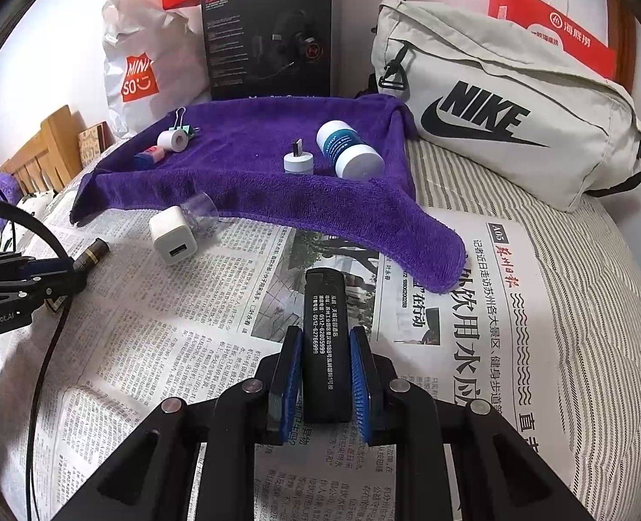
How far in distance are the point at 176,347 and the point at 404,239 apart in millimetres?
139

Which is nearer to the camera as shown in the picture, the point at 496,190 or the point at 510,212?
the point at 510,212

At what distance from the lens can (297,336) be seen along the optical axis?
110 mm

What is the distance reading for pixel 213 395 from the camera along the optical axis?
0.104 meters

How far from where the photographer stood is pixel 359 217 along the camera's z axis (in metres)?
0.155

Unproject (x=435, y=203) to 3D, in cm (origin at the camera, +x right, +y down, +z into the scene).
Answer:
(9.2, -4.6, 19.7)

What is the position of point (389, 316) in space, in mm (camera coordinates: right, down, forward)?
(36, 29, 132)

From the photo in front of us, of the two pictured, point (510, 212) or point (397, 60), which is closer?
point (510, 212)

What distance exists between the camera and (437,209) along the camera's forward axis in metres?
0.189

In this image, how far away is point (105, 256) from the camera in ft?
0.557

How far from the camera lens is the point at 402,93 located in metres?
0.254

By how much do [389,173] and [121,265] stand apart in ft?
0.673

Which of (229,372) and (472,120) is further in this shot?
(472,120)

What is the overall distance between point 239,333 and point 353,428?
0.239ft

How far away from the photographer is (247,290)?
146mm

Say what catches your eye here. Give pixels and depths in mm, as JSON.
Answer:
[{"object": "black lighter", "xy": [323, 341], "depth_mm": 114}]

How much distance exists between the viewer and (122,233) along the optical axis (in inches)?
7.36

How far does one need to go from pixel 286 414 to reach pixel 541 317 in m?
0.155
